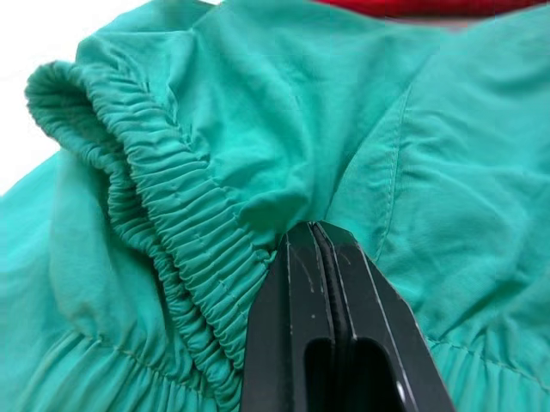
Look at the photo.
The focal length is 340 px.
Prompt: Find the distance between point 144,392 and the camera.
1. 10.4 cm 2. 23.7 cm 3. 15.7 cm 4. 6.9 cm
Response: 4

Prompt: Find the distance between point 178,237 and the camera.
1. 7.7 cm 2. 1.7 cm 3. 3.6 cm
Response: 1

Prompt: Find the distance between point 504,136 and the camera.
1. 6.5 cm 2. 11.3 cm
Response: 2

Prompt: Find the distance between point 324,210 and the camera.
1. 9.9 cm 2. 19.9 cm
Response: 1

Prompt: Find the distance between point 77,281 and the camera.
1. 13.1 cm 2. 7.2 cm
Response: 2

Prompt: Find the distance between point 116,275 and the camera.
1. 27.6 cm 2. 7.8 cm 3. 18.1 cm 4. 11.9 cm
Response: 2

